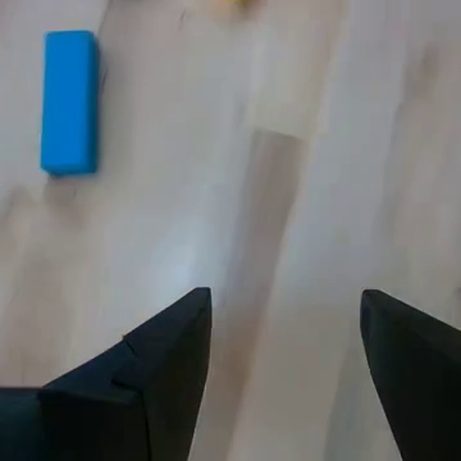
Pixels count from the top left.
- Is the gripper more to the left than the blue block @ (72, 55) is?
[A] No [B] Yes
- [A] No
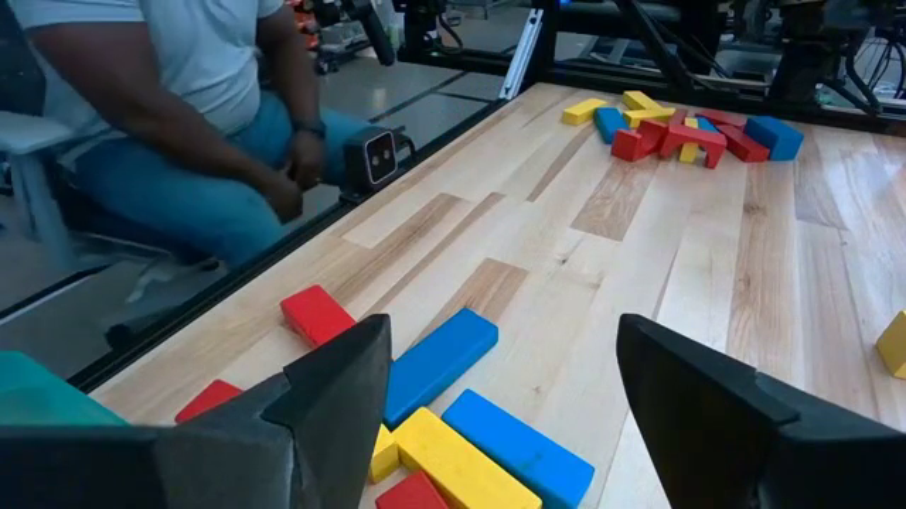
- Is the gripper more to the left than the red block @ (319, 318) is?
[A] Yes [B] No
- [B] No
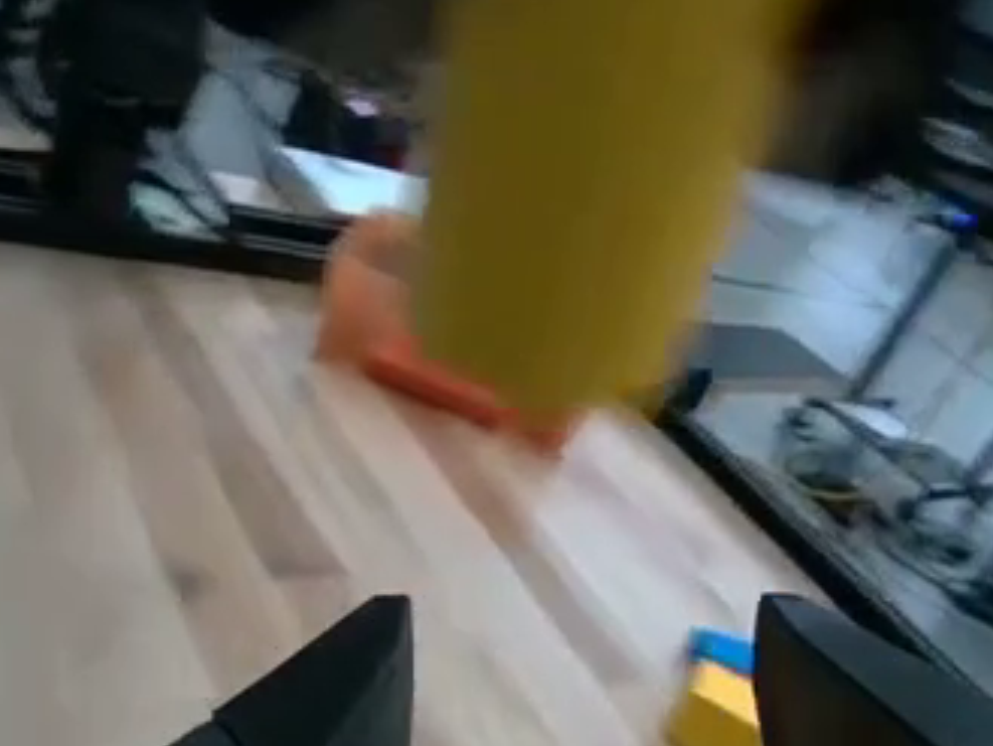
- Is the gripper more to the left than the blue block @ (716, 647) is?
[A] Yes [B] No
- [A] Yes
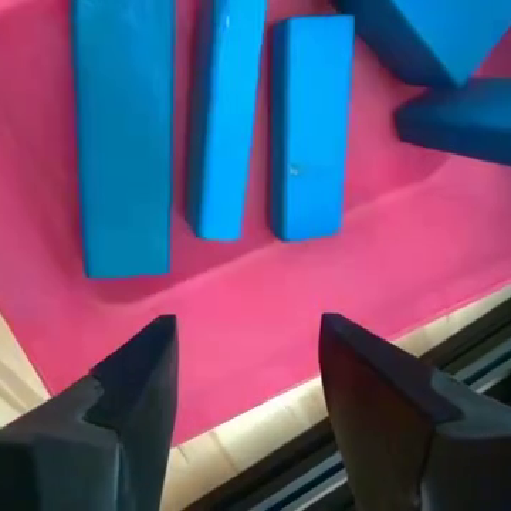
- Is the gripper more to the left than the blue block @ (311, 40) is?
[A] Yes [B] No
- [A] Yes
